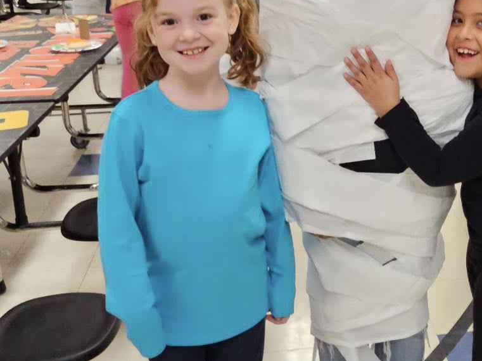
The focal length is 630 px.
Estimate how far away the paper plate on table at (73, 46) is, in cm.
281.2
